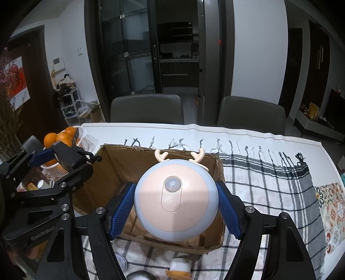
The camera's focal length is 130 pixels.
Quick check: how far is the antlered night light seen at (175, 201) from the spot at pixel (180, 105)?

I'd say 495 mm.

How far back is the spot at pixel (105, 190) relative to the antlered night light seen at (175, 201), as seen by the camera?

The spot at pixel (105, 190) sits 171 mm further back.

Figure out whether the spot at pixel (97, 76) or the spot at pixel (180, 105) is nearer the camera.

The nearer one is the spot at pixel (180, 105).

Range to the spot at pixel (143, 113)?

Roughly 579 mm from the viewpoint.

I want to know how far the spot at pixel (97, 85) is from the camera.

Its depth is about 1288 mm.

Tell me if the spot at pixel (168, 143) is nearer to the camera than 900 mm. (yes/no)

Yes

